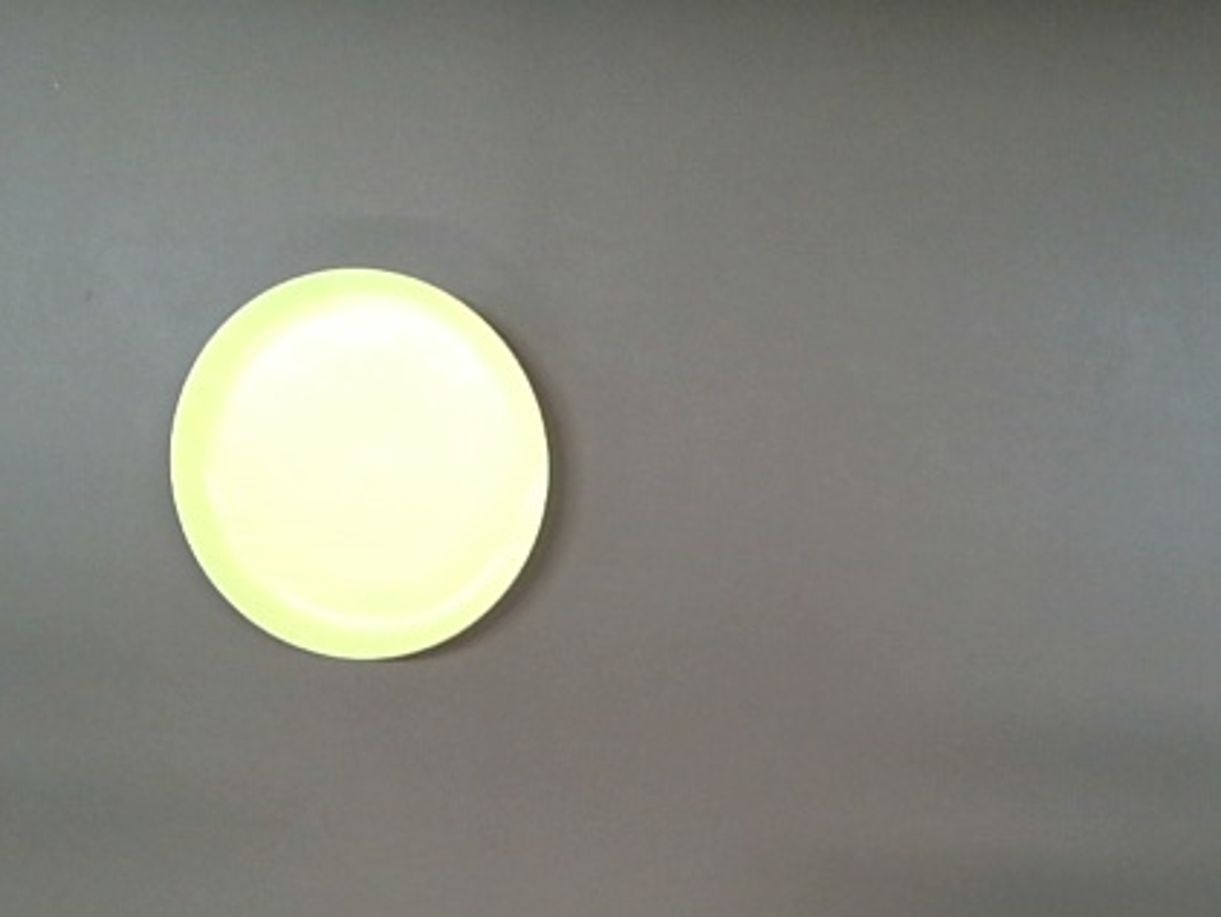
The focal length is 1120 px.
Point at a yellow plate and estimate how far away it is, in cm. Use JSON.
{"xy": [360, 449], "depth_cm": 55.3}
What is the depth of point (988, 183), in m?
0.513
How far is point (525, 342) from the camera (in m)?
0.542
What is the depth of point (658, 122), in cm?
52.2
